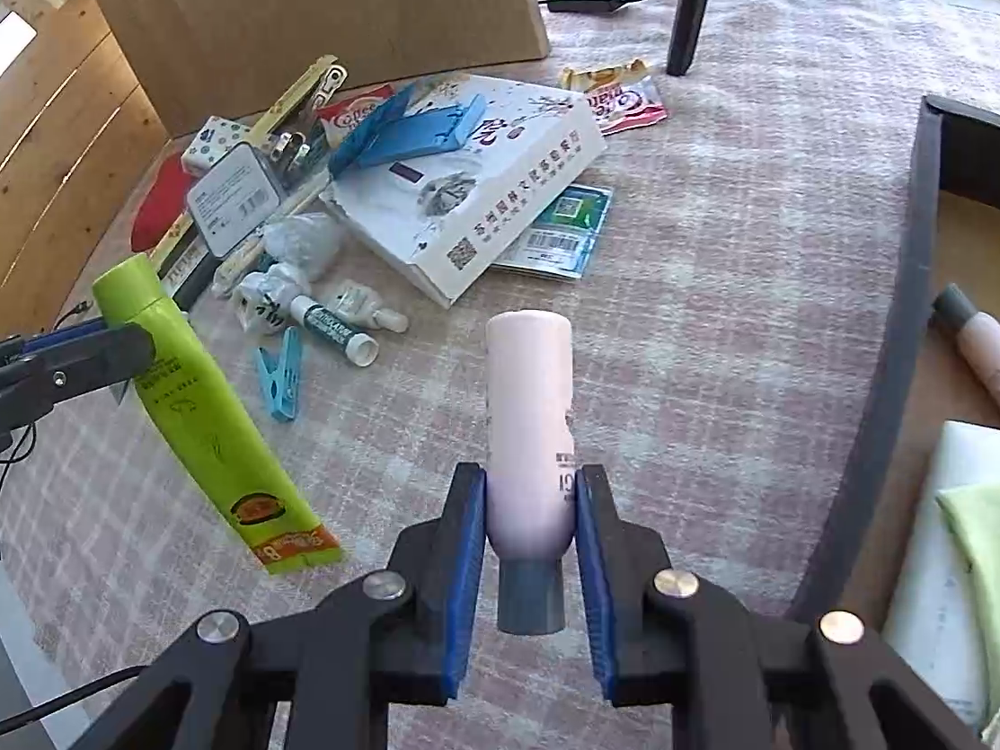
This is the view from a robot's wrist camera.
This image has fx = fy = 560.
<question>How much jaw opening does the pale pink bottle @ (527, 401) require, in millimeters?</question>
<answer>About 19 millimeters.</answer>
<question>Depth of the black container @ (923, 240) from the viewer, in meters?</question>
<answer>Its depth is about 0.156 meters.</answer>
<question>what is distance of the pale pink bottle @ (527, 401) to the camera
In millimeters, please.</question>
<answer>118 millimeters from the camera.</answer>
